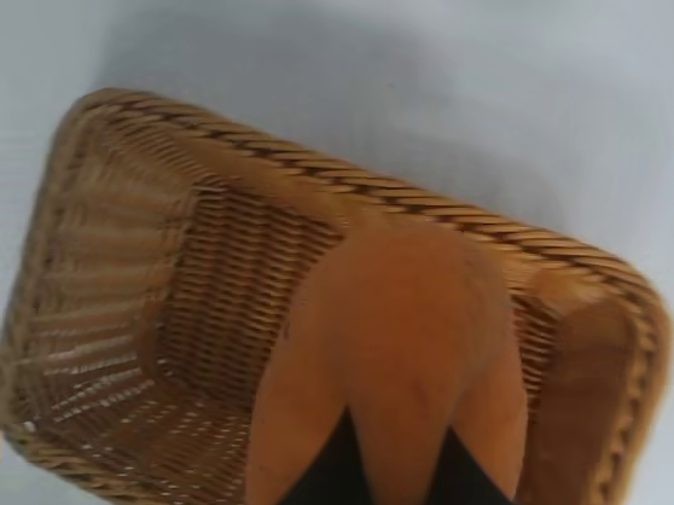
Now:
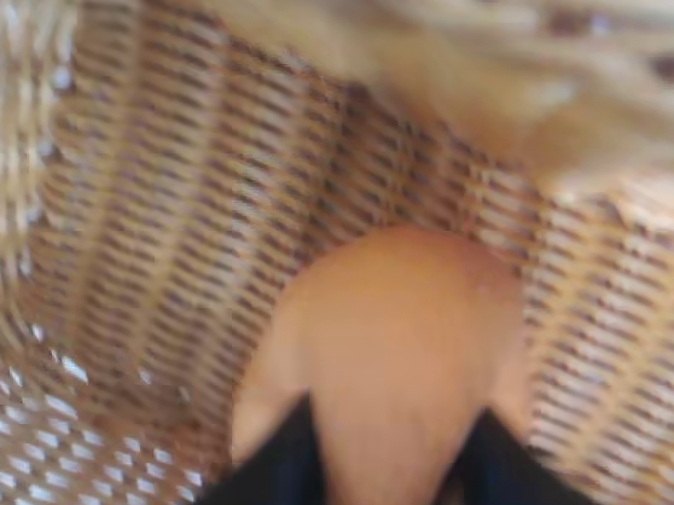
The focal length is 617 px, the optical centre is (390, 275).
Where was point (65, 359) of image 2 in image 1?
[176, 375]
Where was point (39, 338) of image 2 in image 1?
[163, 364]
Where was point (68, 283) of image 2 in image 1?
[180, 328]
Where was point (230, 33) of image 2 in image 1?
[265, 202]
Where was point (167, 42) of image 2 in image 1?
[237, 207]
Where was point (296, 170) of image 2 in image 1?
[296, 262]
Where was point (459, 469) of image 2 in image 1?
on the gripper
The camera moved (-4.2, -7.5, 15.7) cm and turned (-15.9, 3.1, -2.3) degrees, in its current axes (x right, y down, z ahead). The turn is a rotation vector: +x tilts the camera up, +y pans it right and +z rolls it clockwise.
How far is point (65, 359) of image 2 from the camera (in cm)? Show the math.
Match in image 1: (176, 375)
Lens distortion: small
Without the rotation = (176, 375) rotated by (15.9, -3.1, 2.3) degrees = (138, 193)
Parallax in y = 193 - 359 = -166 px
Pixels from centre = 193 - 275 = -82 px
Depth = (focal length * move down - pixels from centre * move ahead) / parallax = (617 * (-7.5) - (-82) * 15.7) / (-166) = (-4627.5 - (-1287.4)) / (-166) = -3340.1 / (-166) = 20.1 cm
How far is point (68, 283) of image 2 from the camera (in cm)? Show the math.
Match in image 1: (180, 328)
Lens distortion: small
Without the rotation = (180, 328) rotated by (15.9, -3.1, 2.3) degrees = (139, 145)
Parallax in y = 145 - 283 = -138 px
Pixels from centre = 145 - 275 = -130 px
Depth = (focal length * move down - pixels from centre * move ahead) / parallax = (617 * (-7.5) - (-130) * 15.7) / (-138) = (-4627.5 - (-2041)) / (-138) = -2586.5 / (-138) = 18.7 cm
